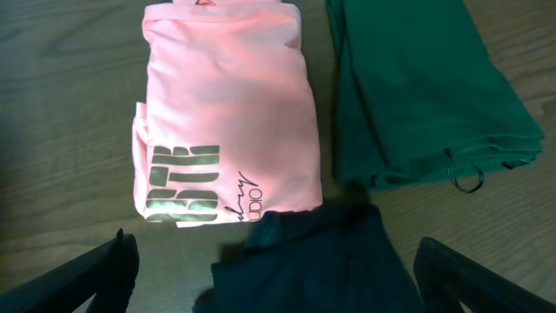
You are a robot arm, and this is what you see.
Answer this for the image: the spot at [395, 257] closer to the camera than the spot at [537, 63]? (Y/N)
Y
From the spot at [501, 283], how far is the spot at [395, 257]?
About 174 millimeters
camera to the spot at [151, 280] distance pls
About 260 millimeters
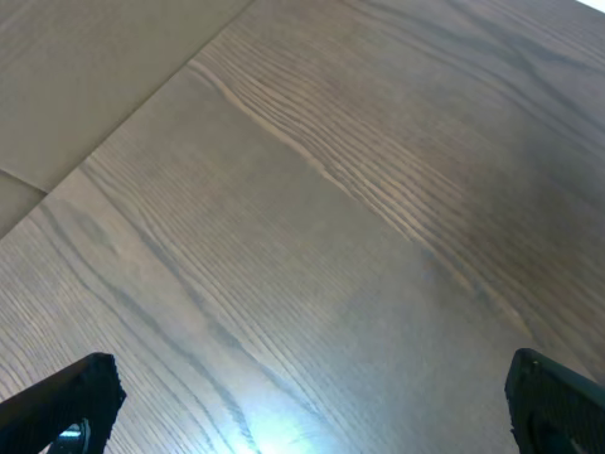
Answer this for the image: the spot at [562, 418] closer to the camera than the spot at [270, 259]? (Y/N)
Y
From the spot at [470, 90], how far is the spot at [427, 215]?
About 158 millimeters
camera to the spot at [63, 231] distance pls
About 493 millimeters
